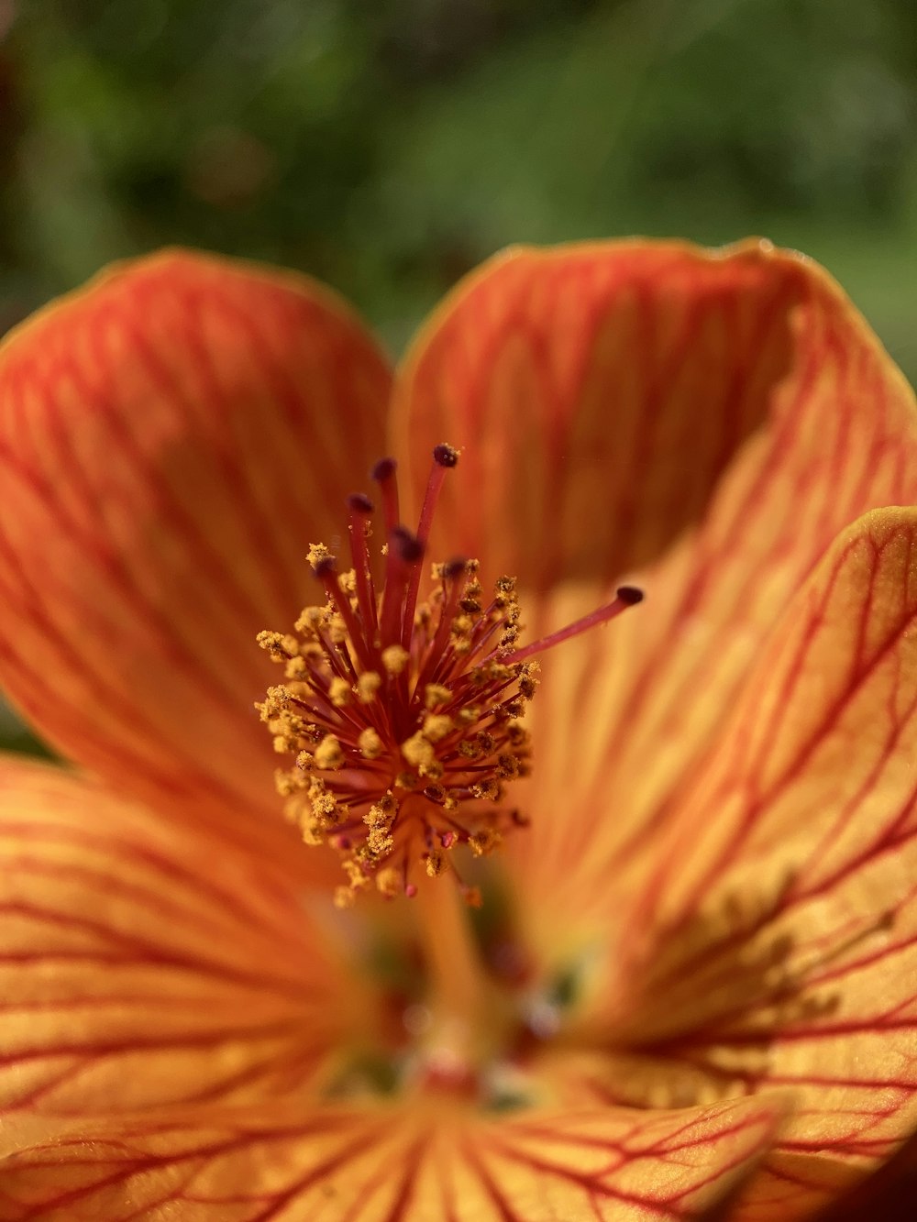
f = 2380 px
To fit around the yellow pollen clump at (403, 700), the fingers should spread 1.0 cm.
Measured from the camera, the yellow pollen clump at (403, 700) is 9.4 cm away.
